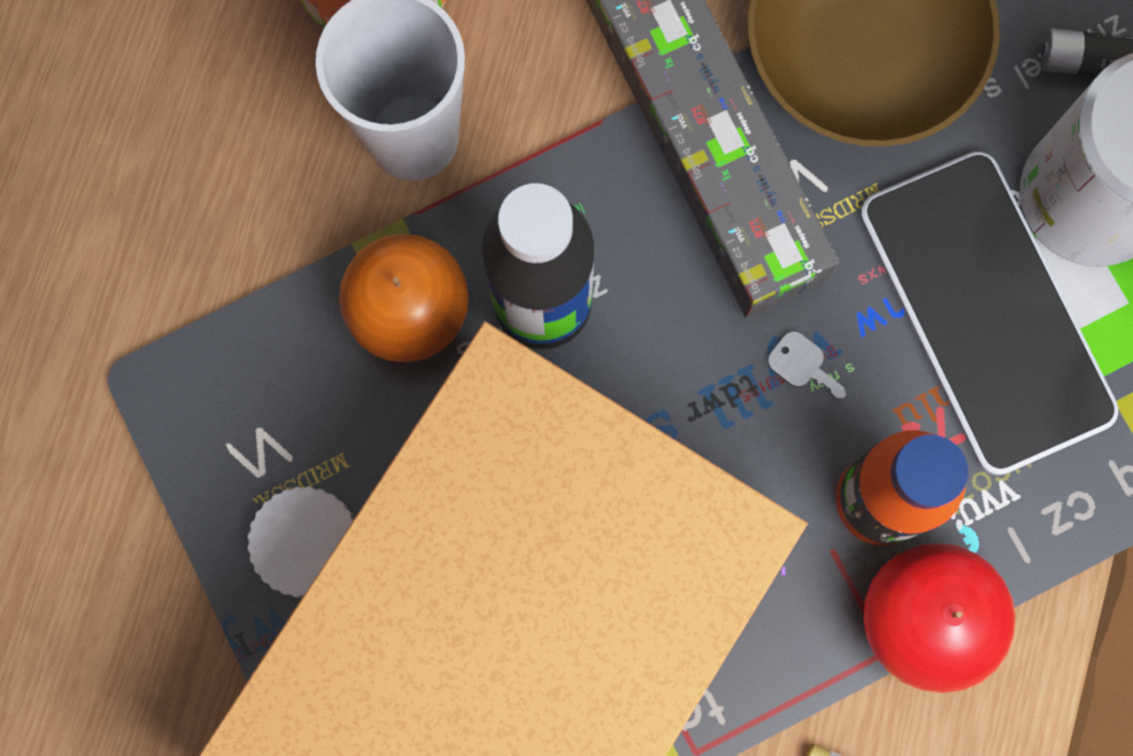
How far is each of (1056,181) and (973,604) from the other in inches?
7.85

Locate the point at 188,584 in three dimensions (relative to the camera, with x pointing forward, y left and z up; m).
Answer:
(0.817, 0.182, -0.100)

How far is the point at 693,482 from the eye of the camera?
732 millimetres

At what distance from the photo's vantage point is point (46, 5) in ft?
2.848

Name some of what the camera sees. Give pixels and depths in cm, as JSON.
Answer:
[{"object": "battery", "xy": [1082, 51], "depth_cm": 83.7}, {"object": "bottle", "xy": [902, 487], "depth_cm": 70.1}]

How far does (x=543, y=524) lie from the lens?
0.729 meters

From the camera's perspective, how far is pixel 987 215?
835 mm

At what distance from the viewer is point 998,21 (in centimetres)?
82.7

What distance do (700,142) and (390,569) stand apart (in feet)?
0.839

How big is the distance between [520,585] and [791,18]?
0.328 metres

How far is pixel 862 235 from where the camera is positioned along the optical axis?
2.763 ft

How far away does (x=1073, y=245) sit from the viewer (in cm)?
81.4

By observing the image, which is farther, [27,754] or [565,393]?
[27,754]

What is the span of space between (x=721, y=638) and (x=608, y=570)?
5.6cm

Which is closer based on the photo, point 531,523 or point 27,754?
point 531,523

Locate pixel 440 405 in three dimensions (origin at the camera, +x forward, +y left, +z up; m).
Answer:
(0.738, 0.055, -0.012)

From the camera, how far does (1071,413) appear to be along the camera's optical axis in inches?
32.20

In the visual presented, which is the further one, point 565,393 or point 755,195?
point 755,195
